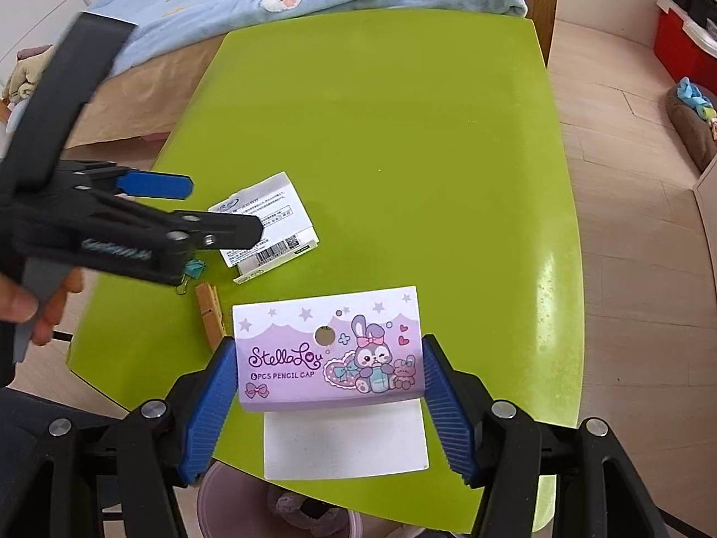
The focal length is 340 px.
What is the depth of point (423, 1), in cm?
39.1
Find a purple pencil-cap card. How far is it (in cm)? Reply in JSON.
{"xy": [336, 350], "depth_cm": 10.9}
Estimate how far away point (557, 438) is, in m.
0.065
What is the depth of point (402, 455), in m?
0.107
